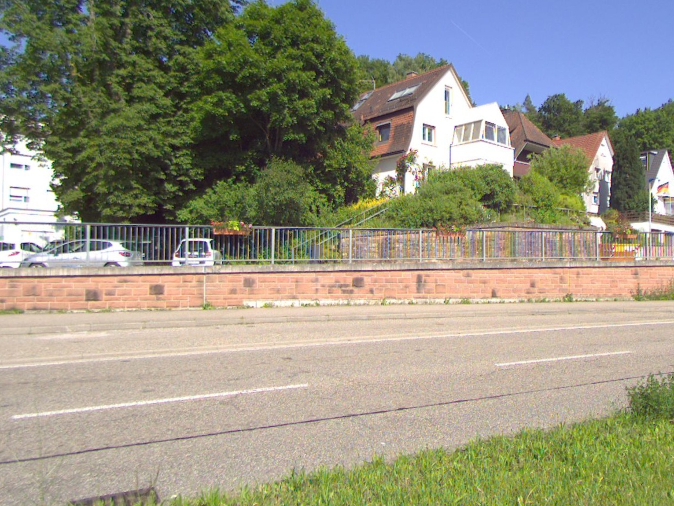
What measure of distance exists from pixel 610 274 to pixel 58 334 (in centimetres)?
1723

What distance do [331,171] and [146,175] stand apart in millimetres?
8987

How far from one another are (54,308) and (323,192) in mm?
17813

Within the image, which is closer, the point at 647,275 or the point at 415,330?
the point at 415,330

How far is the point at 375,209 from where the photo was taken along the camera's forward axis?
27.8 m

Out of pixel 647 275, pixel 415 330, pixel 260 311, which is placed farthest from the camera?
pixel 647 275

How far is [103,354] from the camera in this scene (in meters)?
8.69

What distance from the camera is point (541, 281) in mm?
18680

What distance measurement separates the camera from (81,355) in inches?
338

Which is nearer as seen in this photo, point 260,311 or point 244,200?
point 260,311

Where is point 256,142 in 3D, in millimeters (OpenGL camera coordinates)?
(-3980, 5306, -28917)

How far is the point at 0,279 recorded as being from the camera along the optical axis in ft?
43.8

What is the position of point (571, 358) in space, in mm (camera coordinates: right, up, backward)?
(3551, -1525, -8351)

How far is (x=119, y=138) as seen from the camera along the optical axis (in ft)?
85.2

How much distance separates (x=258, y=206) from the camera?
87.9 ft

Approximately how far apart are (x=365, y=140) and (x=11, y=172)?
3541 centimetres

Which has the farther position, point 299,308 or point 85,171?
point 85,171

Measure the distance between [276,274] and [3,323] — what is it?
21.8 feet

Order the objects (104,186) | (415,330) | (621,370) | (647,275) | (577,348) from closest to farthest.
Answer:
(621,370)
(577,348)
(415,330)
(647,275)
(104,186)

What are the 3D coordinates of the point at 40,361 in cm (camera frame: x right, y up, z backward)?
(-403, -143, -812)

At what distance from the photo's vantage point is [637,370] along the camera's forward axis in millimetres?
7180

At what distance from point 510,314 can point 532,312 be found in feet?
3.02

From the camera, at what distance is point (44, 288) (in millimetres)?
13717
